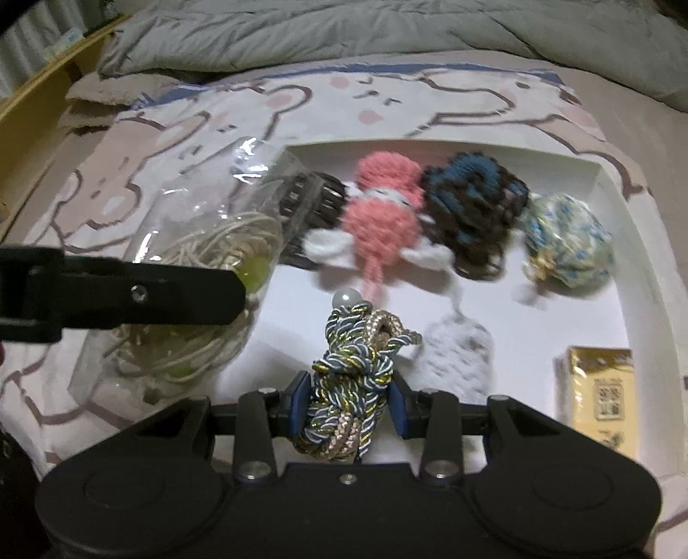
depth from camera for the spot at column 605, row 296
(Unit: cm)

19.9 centimetres

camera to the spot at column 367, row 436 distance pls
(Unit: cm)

12.1 centimetres

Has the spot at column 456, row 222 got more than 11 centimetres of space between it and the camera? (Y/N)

Y

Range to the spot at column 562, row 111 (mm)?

325 millimetres

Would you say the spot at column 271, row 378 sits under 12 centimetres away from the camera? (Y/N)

N

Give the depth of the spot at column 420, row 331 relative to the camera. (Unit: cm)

21.4 centimetres

